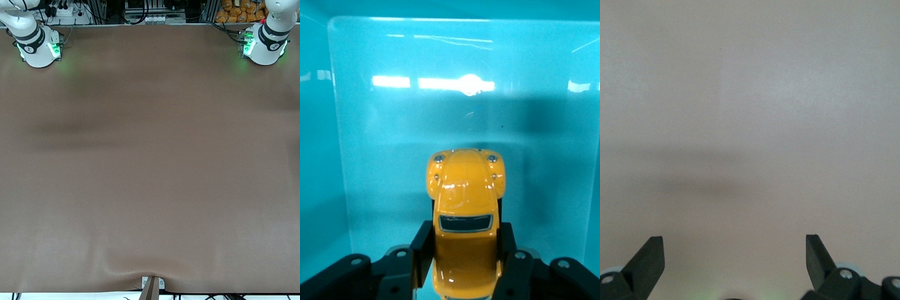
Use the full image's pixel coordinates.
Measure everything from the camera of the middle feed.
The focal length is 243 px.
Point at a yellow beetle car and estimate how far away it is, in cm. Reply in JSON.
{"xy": [466, 213], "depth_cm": 13.4}
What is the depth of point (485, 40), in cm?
19.0
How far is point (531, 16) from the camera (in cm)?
18.1
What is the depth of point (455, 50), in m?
0.19
